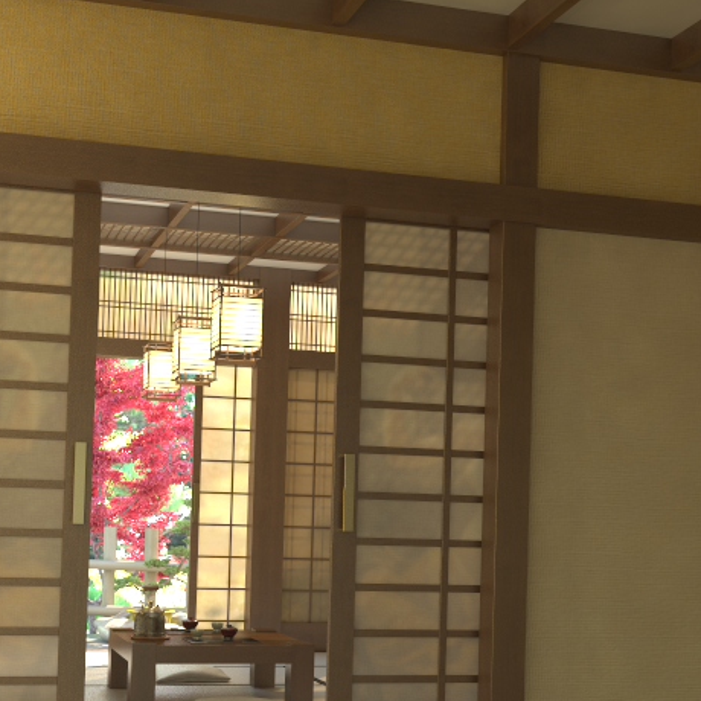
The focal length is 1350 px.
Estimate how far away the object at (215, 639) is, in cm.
749.5
